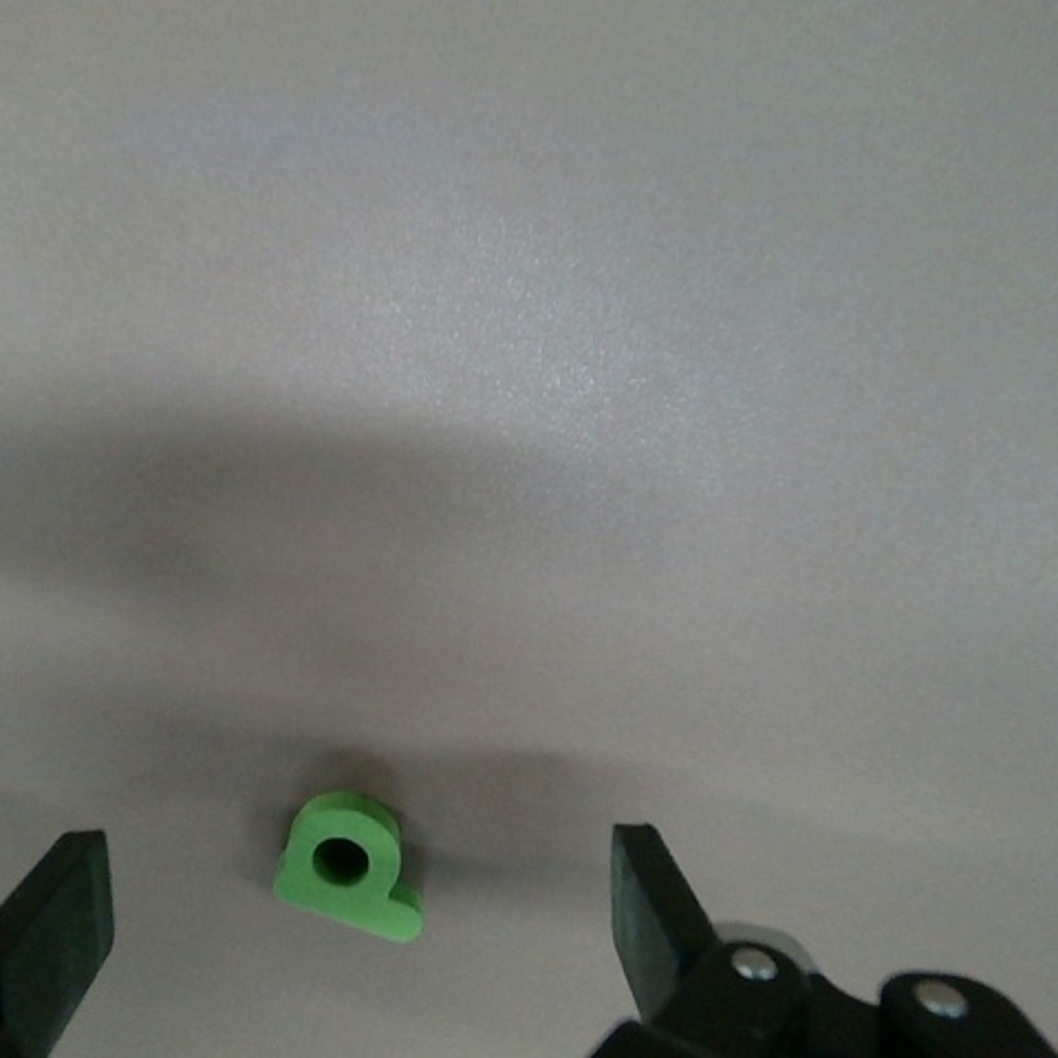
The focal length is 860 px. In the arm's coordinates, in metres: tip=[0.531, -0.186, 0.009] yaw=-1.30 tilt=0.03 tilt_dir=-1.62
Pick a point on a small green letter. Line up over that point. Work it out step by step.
Small green letter: pixel (347, 867)
Where the gripper would land: (363, 825)
Error right in the picture ≈ -0.003 m
Error up in the picture ≈ -0.013 m
Picture right, in the arm's axes = (cos(yaw), sin(yaw)) = (cos(-1.30), sin(-1.30)) = (0.267, -0.964)
Picture up, in the arm's axes = (-sin(yaw), cos(yaw)) = (0.964, 0.267)
Move = error right × picture right + error up × picture up = -0.003 × (0.267, -0.964) + (-0.013) × (0.964, 0.267) = (-0.013, -0.001) m
New position = tip + move = (0.531, -0.186) + (-0.013, -0.001) = (0.518, -0.187) m
Distance to move = √((-0.013)² + (-0.001)²) = 0.013 m
Lined up to begin with (within 0.02 m)? 0.013 < 0.02, so yes
